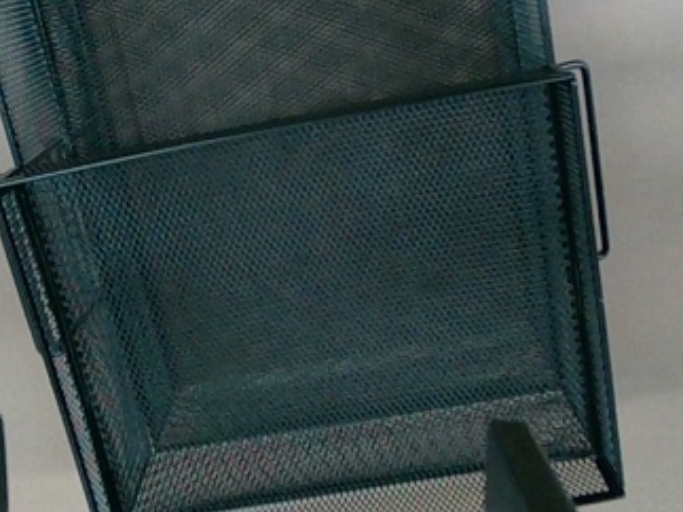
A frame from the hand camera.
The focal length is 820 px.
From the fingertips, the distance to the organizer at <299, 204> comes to 332 mm.
